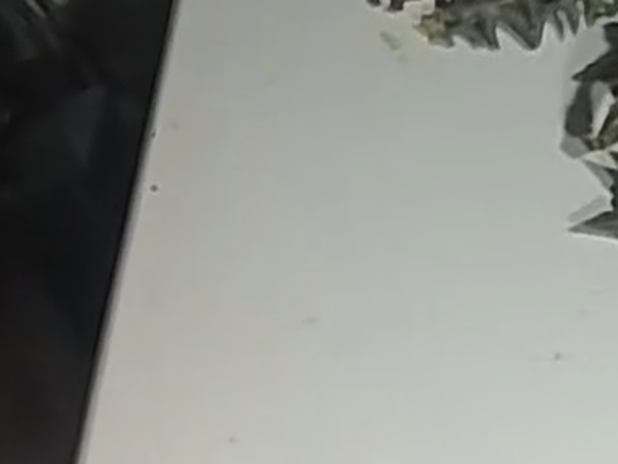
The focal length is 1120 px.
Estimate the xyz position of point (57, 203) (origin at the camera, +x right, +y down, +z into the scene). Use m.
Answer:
(-0.074, -0.008, 0.326)

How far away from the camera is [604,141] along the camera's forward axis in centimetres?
28.4

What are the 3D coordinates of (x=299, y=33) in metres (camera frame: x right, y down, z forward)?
(-0.003, -0.055, 0.311)

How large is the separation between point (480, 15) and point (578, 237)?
6.6 cm

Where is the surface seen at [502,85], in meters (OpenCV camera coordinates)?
(0.051, -0.039, 0.303)

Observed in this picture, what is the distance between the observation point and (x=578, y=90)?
30.5cm

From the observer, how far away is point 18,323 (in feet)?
1.101

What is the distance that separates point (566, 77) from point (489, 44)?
2.2 cm

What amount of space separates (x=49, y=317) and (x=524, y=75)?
153 mm

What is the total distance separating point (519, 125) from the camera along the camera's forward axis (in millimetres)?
295

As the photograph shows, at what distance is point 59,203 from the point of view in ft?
1.067

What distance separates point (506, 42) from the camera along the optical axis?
1.004ft

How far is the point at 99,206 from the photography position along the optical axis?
1.049ft

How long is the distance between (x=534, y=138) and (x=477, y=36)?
0.033 meters

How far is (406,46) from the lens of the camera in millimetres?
305

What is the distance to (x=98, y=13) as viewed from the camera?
0.363 m
